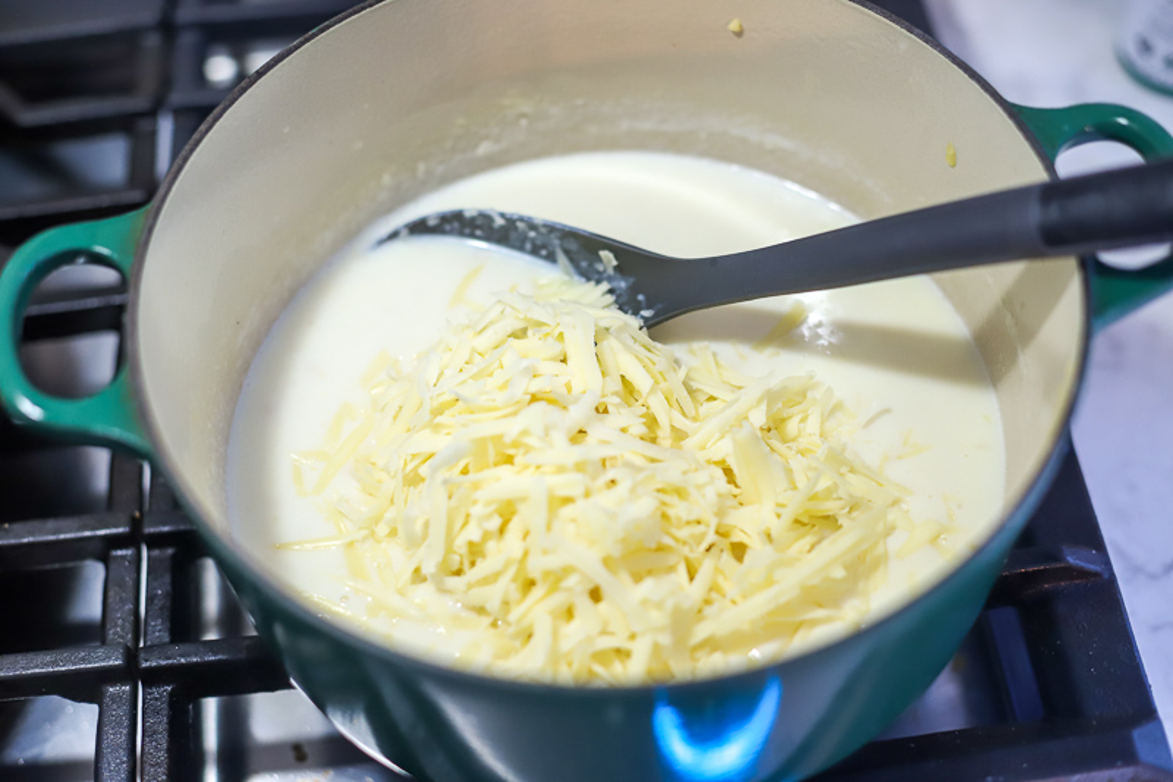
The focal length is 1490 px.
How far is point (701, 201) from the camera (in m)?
0.457
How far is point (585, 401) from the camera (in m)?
0.349
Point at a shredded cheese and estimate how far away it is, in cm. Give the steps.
Location: (600, 499)
Endpoints: (296, 464), (939, 534)
Apparent span = √((939 − 296)² + (534 − 464)²) = 647 px
Actual span ≈ 14.9 cm
Depth = focal length × actual span / apparent span = 1490 × 14.9 / 647 = 34.3 cm
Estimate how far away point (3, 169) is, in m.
0.476
